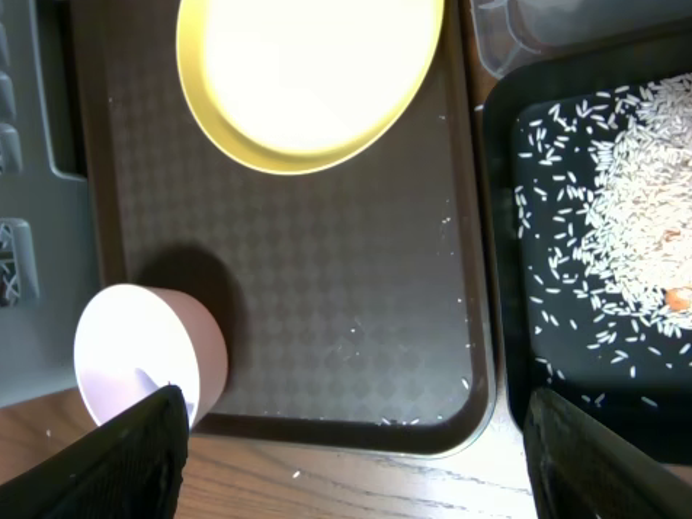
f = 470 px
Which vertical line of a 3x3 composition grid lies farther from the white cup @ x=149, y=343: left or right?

right

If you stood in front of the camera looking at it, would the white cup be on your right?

yes

